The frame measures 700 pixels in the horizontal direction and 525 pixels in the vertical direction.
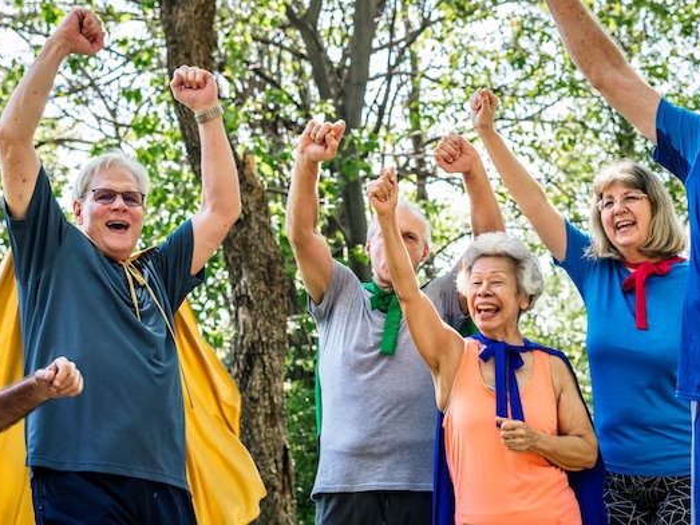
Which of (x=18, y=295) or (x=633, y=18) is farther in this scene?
(x=633, y=18)

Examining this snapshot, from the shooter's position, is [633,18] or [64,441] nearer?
[64,441]

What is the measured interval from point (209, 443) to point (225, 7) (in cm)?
872

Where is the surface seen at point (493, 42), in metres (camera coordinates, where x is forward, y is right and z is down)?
(12.97, 1.70, -2.61)

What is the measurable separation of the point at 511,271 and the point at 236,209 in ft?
3.48

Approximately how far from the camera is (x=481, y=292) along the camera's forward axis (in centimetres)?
394

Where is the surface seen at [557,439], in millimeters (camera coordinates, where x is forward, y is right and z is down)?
(3689, 700, 598)

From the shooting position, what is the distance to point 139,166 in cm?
395

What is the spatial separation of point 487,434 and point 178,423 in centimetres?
104

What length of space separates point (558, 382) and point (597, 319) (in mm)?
311

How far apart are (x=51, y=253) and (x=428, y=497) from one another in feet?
5.28

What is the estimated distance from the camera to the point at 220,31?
12.0 metres

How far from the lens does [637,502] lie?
3.82 meters

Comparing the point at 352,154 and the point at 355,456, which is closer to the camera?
the point at 355,456

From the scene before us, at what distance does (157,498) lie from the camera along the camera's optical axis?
349 cm

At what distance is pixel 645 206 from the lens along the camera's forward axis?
4.14m

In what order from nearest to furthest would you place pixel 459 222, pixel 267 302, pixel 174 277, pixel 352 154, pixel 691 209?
pixel 691 209, pixel 174 277, pixel 267 302, pixel 352 154, pixel 459 222

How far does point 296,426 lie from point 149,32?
174 inches

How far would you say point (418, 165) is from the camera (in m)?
13.3

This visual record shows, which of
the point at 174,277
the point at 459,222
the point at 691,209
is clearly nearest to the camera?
the point at 691,209

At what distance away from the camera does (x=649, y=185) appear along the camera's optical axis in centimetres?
419

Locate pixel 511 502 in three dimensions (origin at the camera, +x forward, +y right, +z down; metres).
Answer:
(3.60, 0.53, 0.79)

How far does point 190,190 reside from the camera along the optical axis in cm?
1057
